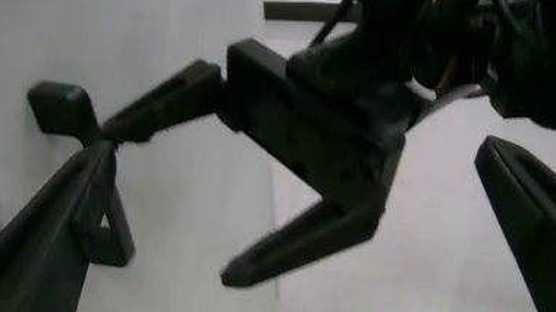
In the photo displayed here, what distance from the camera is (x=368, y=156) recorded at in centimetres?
20.0

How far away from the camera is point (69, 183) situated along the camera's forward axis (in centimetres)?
10.6

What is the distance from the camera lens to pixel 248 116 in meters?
0.24

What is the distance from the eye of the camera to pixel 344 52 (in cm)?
21.7

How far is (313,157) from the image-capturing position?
0.22 metres

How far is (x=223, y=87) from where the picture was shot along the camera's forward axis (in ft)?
0.79

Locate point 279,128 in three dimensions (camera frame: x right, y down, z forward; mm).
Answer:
(0, -13, 229)

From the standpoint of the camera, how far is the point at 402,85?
0.22 metres

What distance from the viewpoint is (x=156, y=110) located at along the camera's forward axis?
224 mm

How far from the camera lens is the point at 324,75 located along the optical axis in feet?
0.70

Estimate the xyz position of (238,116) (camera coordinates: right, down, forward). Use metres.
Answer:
(-0.020, -0.020, 0.244)
